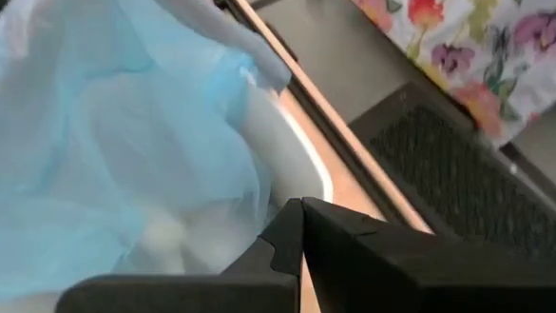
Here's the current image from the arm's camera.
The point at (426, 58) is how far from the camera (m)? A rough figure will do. 1.29
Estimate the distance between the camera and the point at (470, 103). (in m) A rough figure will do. 1.22
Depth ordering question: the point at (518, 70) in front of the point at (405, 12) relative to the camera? yes
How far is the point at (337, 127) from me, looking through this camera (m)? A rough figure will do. 0.50
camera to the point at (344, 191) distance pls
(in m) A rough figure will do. 0.47
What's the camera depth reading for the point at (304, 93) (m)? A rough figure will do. 0.54
